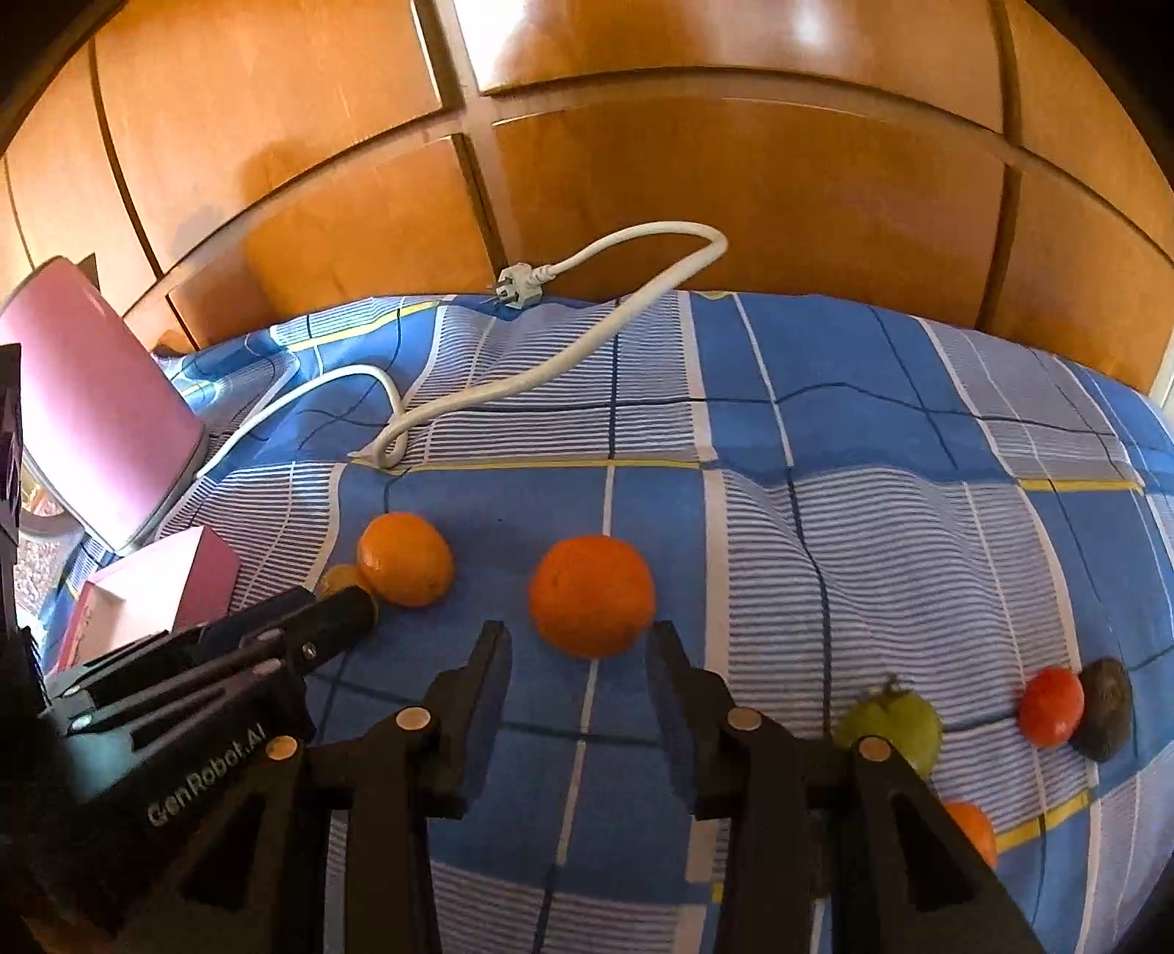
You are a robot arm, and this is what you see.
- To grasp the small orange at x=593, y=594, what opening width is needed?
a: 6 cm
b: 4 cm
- b
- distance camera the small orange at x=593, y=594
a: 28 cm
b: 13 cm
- b
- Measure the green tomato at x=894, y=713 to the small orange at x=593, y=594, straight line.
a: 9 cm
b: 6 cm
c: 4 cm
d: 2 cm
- a
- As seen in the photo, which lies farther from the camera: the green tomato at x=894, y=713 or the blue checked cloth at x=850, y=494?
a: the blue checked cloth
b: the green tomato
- a
